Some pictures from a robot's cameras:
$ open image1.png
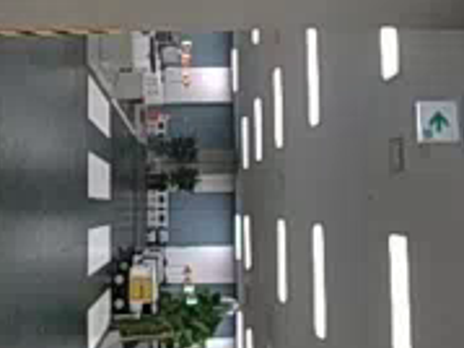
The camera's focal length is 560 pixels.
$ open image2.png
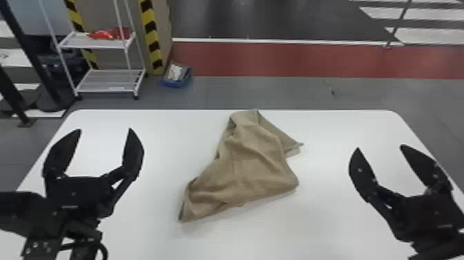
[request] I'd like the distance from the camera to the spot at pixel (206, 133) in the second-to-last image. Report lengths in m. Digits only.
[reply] 14.12
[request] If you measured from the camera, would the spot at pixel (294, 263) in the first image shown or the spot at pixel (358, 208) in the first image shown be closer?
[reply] spot at pixel (358, 208) in the first image shown
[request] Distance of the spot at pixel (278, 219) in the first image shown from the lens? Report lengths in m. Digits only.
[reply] 9.33
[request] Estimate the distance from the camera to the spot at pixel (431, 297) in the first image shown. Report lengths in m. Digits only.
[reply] 3.74
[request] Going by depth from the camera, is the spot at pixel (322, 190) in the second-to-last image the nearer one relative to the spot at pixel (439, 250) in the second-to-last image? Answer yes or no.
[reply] no
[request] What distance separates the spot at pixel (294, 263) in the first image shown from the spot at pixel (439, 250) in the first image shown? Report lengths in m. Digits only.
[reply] 4.51
